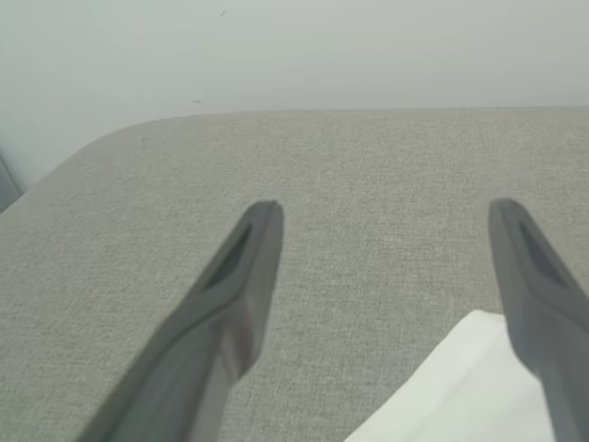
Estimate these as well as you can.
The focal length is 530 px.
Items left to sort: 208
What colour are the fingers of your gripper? Dark grey
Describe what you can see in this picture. Two gripper fingers are held apart over a grey, fabric-like surface with a white item lying at the lower right and a pale wall behind.
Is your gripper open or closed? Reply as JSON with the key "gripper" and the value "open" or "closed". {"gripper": "open"}
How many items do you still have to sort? 208 items
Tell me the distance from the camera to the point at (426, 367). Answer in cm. 22.4 centimetres
